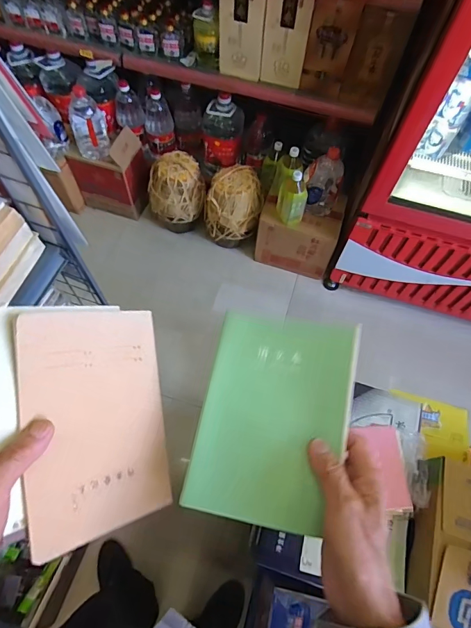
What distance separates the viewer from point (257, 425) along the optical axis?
0.40 meters

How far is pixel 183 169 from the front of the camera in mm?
1485

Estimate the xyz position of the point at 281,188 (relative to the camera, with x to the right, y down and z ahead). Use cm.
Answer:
(16.2, -43.9, 135.9)

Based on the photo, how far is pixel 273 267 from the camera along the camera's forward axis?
66.71 inches

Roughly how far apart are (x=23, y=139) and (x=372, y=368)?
155.9 centimetres

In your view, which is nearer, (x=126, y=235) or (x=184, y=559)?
(x=184, y=559)

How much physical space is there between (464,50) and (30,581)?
1.57 meters

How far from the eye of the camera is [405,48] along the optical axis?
110.3 centimetres

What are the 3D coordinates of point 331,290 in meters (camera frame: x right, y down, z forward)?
(0.402, -0.098, 1.632)

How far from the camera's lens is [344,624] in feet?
1.00

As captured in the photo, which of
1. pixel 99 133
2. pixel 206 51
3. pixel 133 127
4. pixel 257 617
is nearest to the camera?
pixel 257 617

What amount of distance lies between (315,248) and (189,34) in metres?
0.87

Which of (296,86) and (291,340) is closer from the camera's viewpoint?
(291,340)

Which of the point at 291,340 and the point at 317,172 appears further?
the point at 317,172

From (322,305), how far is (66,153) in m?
1.21

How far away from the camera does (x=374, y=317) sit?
64.57 inches

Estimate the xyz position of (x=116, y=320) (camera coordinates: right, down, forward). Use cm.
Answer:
(-12.2, 0.7, 39.9)

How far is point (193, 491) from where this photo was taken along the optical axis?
1.203 feet

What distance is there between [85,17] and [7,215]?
1135 mm

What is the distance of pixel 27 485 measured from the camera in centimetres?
31.5

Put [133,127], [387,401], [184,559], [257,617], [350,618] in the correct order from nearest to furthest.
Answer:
1. [350,618]
2. [387,401]
3. [257,617]
4. [184,559]
5. [133,127]

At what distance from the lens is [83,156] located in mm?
1503

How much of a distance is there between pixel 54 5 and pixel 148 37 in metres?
0.32
